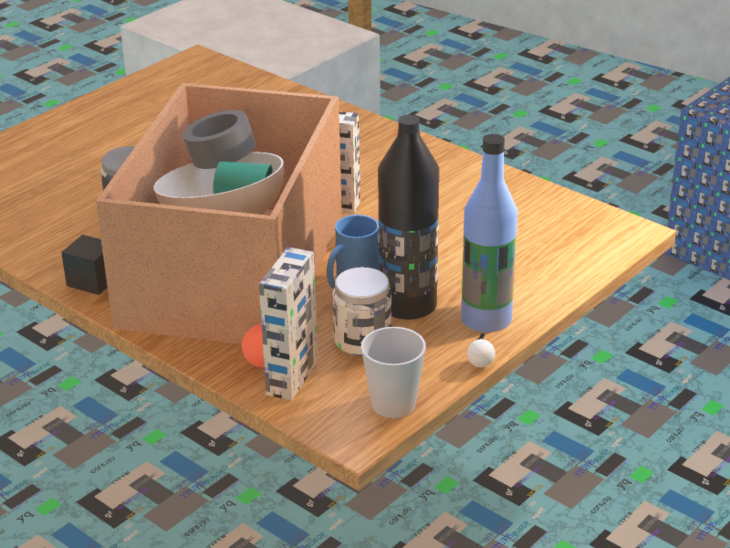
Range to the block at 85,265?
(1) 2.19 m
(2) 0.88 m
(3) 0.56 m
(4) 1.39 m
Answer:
1
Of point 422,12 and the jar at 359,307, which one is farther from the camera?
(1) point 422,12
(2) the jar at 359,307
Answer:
1
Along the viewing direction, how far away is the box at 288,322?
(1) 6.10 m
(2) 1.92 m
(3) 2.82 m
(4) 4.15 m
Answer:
2
